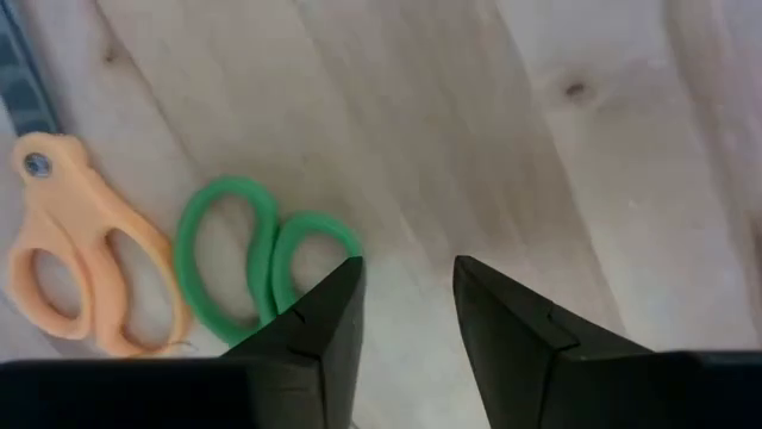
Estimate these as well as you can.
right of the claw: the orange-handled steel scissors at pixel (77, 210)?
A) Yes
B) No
B)
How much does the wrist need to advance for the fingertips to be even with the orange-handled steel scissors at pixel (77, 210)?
1.3 cm
